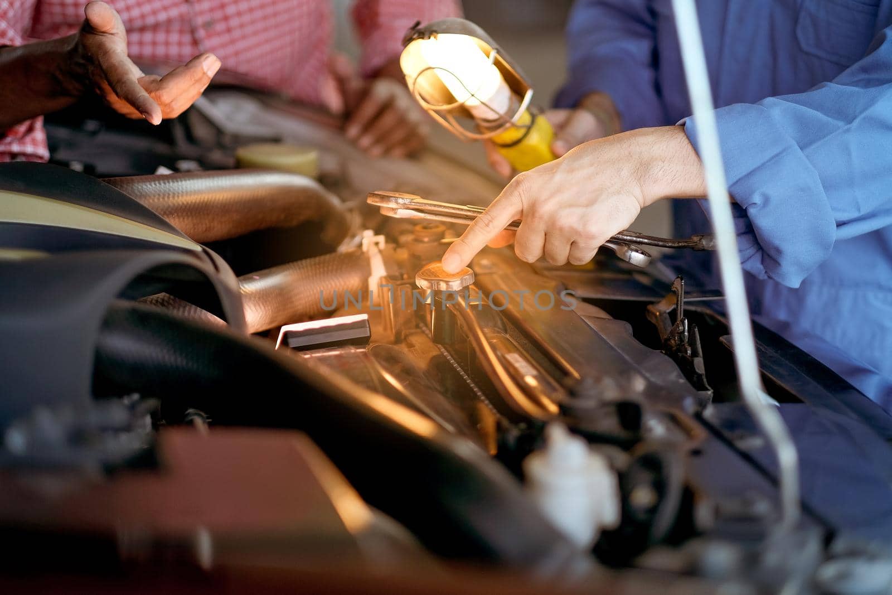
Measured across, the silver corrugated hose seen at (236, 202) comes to 6.1 centimeters.
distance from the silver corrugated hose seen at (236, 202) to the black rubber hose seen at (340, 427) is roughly 36.6 centimeters
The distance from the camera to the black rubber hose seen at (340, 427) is 54.5 centimeters.
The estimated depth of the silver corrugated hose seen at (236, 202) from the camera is 84.4 centimeters.
